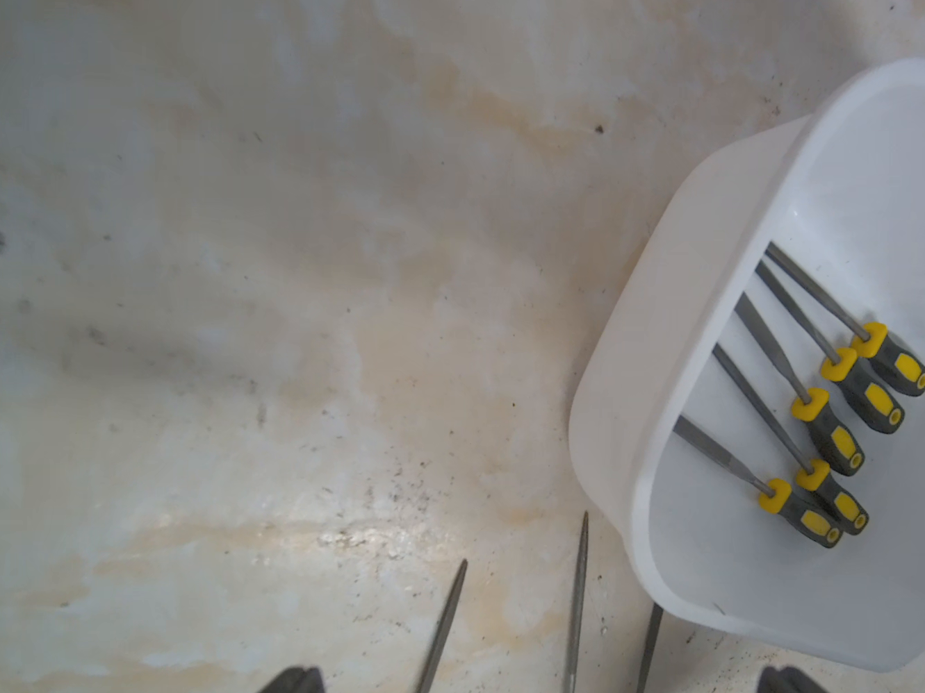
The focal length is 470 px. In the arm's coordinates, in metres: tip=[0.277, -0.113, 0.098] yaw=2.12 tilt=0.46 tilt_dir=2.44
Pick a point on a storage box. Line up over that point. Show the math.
Storage box: pixel (912, 191)
Where the gripper would land: (421, 486)
Error right in the picture: about 0.167 m
Error up in the picture: about 0.093 m
Picture right, in the arm's axes = (cos(yaw), sin(yaw)) = (cos(2.12), sin(2.12)) = (-0.522, 0.853)
Picture up, in the arm's axes = (-sin(yaw), cos(yaw)) = (-0.853, -0.522)
Move = error right * picture right + error up * picture up = 0.167 * (-0.522, 0.853) + 0.093 * (-0.853, -0.522) = (-0.167, 0.094) m
New position = tip + move = (0.277, -0.113) + (-0.167, 0.094) = (0.110, -0.019) m
Distance to move = sqrt((-0.167)^2 + 0.094^2) = 0.192 m
Lined up already (within 0.02 m)? 0.192 >= 0.02, so no
